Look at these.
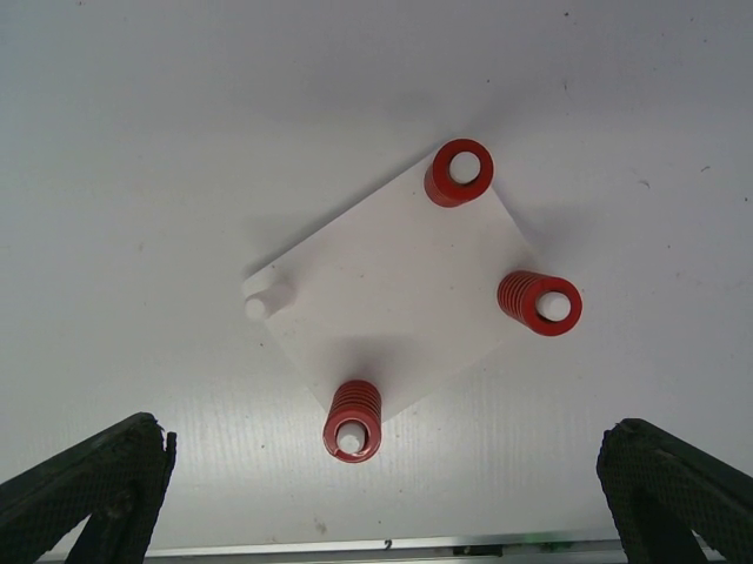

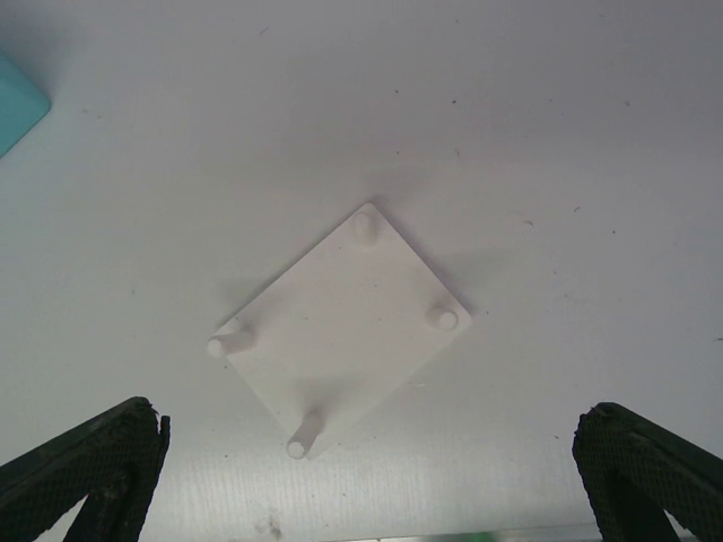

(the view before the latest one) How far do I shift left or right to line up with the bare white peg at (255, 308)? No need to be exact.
6 cm to the left
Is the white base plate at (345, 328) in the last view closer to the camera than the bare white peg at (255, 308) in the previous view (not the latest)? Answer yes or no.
no
